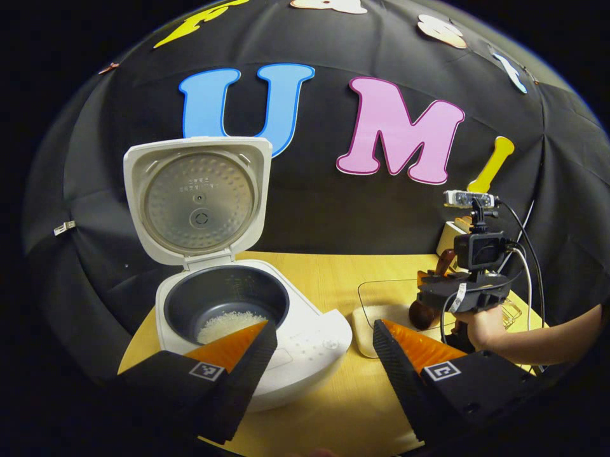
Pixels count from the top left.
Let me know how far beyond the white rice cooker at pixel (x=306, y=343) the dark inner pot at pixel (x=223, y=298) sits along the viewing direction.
approximately 20.4 centimeters
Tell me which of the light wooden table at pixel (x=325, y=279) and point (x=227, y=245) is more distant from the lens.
the light wooden table at pixel (x=325, y=279)
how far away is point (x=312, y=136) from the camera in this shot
approximately 43.4 centimeters
